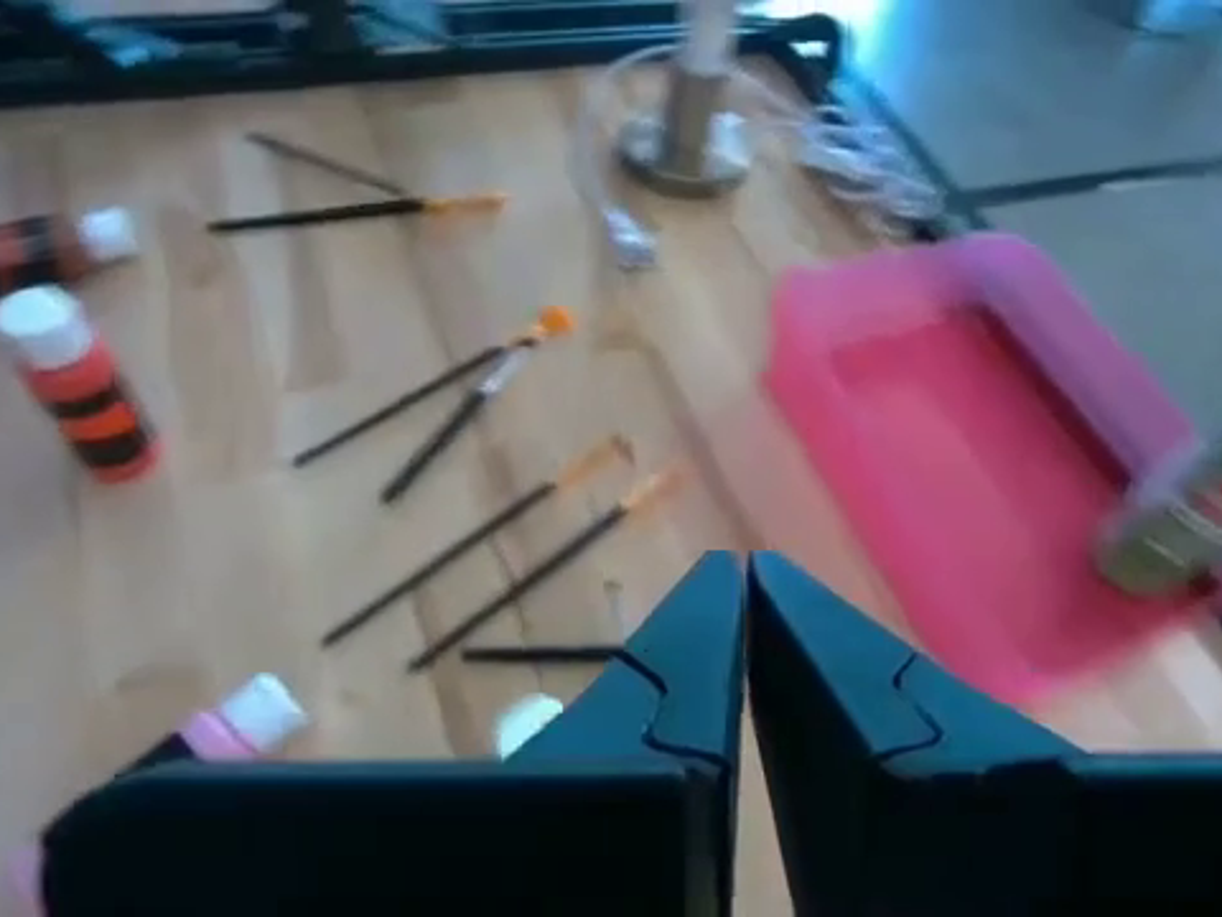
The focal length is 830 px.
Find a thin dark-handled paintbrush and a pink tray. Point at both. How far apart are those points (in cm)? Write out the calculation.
Thin dark-handled paintbrush: pixel (586, 467), depth: about 44.7 cm
Pink tray: pixel (976, 411), depth: about 51.8 cm
Offset in the image plane: about 23.8 cm
Depth offset = 51.8 - 44.7 = 7.1 cm
Straight-line distance = sqrt(offset in the image plane^2 + depth offset^2) = sqrt(23.8^2 + 7.1^2) = 24.8 cm
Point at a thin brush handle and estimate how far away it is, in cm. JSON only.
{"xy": [540, 492], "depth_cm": 43.0}
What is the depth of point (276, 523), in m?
0.40
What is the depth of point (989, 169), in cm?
224.9
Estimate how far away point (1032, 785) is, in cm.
4.3
